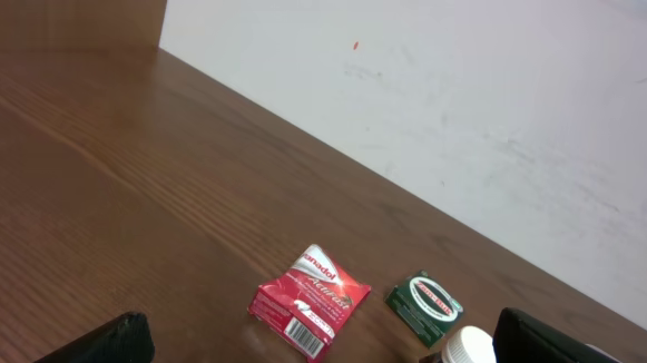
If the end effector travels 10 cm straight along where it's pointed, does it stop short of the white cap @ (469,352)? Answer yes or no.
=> no
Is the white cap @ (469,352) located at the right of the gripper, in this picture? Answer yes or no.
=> yes
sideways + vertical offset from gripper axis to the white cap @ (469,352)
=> 8.8 cm to the right and 9.4 cm down
